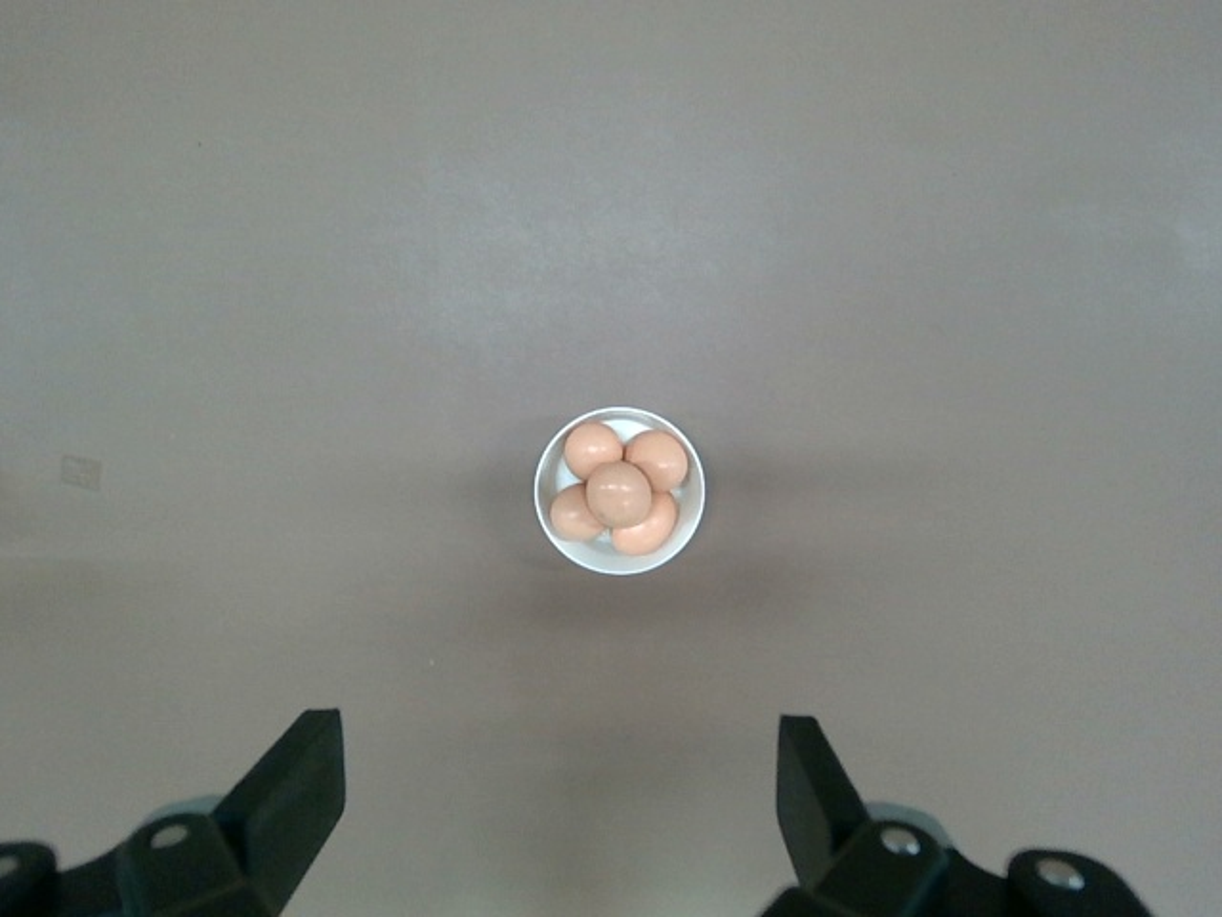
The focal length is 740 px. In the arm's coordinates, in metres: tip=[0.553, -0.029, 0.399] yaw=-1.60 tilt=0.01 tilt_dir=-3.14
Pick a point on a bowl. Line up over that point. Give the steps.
Bowl: pixel (596, 554)
Going straight down, the gripper lands at: (594, 484)
Error right in the picture ≈ 0.000 m
Error up in the picture ≈ -0.056 m
Picture right, in the arm's axes = (cos(yaw), sin(yaw)) = (cos(-1.60), sin(-1.60)) = (-0.029, -1.000)
Picture up, in the arm's axes = (-sin(yaw), cos(yaw)) = (1.000, -0.029)
Move = error right × picture right + error up × picture up = 0.000 × (-0.029, -1.000) + (-0.056) × (1.000, -0.029) = (-0.056, 0.002) m
Goal = tip + move = (0.553, -0.029) + (-0.056, 0.002) = (0.497, -0.027) m
Distance to move = √((-0.056)² + 0.002²) = 0.056 m
Lined up to begin with (within 0.02 m)? 0.056 ≥ 0.02, so no
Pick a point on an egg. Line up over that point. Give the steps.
Egg: pixel (617, 488)
Going straight down, the gripper lands at: (594, 484)
Error right in the picture ≈ 0.015 m
Error up in the picture ≈ -0.002 m
Picture right, in the arm's axes = (cos(yaw), sin(yaw)) = (cos(-1.60), sin(-1.60)) = (-0.029, -1.000)
Picture up, in the arm's axes = (-sin(yaw), cos(yaw)) = (1.000, -0.029)
Move = error right × picture right + error up × picture up = 0.015 × (-0.029, -1.000) + (-0.002) × (1.000, -0.029) = (-0.002, -0.015) m
Goal = tip + move = (0.553, -0.029) + (-0.002, -0.015) = (0.551, -0.044) m
Distance to move = √((-0.002)² + (-0.015)²) = 0.015 m
Lined up to begin with (within 0.02 m)? 0.015 < 0.02, so yes
